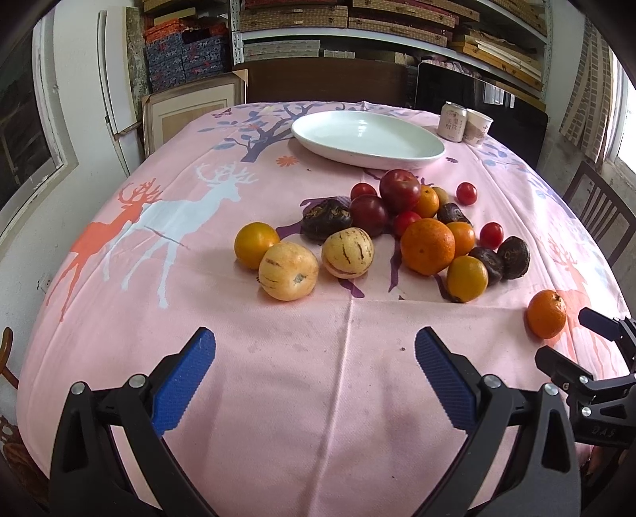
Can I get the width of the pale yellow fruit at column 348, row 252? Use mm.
Roughly 39 millimetres
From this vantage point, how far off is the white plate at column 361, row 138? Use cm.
Roughly 39 centimetres
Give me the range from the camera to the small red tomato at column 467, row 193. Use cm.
Roughly 26 centimetres
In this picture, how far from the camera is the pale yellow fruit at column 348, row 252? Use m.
Roughly 0.17 metres
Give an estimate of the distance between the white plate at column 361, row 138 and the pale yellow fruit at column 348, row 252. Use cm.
Roughly 31 centimetres
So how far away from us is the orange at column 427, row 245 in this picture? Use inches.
Roughly 7 inches
